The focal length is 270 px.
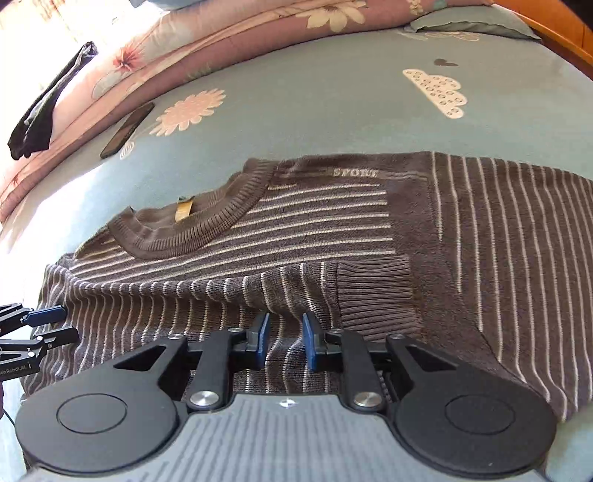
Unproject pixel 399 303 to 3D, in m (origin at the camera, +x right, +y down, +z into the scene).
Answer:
(0.067, 0.030, 0.155)

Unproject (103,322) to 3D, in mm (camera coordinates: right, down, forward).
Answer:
(-179, 65, 219)

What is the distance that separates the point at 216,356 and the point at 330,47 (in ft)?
1.816

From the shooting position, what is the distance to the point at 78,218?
1.140ft

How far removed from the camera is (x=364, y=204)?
0.646 feet

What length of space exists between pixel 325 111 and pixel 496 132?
194 millimetres

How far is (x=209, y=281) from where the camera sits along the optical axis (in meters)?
0.196

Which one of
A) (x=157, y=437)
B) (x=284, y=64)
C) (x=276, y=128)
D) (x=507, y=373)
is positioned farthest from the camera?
(x=284, y=64)

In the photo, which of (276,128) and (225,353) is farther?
(276,128)

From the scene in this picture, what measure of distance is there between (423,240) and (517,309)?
0.082 meters

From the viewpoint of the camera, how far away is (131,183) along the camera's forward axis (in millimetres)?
336

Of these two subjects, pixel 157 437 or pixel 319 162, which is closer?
pixel 157 437

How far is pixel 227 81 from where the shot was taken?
1.432ft

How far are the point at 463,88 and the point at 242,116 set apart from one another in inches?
11.74

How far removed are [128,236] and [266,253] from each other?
17.2 centimetres

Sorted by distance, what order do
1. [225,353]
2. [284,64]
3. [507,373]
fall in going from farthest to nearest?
1. [284,64]
2. [507,373]
3. [225,353]

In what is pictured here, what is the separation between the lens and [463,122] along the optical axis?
8.69 inches

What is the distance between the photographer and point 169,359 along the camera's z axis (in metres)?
0.072

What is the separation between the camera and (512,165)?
6.75 inches

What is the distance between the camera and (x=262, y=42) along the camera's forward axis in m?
0.467

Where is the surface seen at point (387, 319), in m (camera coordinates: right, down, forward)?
(0.059, 0.038, 0.151)

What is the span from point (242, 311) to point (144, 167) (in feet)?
0.960

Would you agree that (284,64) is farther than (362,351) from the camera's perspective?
Yes
